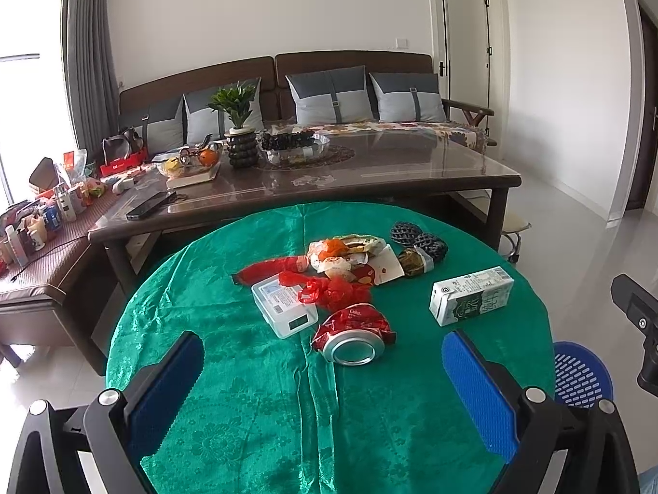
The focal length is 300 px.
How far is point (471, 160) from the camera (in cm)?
88.8
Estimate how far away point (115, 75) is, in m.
1.620
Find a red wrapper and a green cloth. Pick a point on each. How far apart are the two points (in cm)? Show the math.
Red wrapper: at (258, 272), depth ≈ 43.9 cm
Green cloth: at (376, 457), depth ≈ 22.2 cm
Gap in the image plane ≈ 21.7 cm
Depth gap = 43.9 - 22.2 = 21.7 cm
Straight-line distance = sqrt(gap in the image plane^2 + depth gap^2) = sqrt(21.7^2 + 21.7^2) = 30.7 cm
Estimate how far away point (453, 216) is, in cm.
111.2
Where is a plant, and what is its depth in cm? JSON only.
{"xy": [231, 99], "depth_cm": 78.2}
